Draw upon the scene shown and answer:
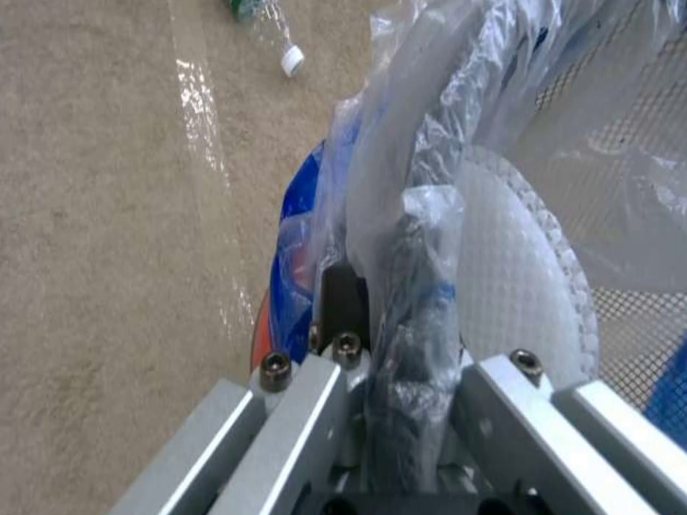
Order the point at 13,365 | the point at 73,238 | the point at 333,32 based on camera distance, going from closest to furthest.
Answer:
1. the point at 13,365
2. the point at 73,238
3. the point at 333,32

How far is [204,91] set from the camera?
46.7cm

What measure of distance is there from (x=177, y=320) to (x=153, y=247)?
2.63 inches

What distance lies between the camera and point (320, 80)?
1.824ft

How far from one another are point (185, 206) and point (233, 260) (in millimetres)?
72

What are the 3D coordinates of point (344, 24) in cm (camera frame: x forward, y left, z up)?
(61.2, -0.1, 30.0)

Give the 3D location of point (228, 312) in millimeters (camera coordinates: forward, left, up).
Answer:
(409, 132, -47)

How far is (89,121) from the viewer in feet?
1.300

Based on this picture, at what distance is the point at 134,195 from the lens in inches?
15.65

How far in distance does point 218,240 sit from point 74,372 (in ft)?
0.558

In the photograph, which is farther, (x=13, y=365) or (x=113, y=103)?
(x=113, y=103)

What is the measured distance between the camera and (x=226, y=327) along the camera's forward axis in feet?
1.326

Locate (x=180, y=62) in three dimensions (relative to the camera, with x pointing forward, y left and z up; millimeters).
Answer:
(463, 213, 191)

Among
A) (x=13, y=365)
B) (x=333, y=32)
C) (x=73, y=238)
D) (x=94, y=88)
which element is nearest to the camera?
(x=13, y=365)

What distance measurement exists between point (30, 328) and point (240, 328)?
0.632ft

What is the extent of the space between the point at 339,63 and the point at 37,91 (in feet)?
1.300

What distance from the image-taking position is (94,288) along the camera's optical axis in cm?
35.9

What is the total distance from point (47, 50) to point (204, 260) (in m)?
0.247

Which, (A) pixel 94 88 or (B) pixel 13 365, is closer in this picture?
(B) pixel 13 365

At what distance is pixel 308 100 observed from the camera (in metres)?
0.536

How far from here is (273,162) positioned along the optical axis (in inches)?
19.07

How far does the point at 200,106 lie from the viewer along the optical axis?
0.460 metres

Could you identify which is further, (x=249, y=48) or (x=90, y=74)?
(x=249, y=48)
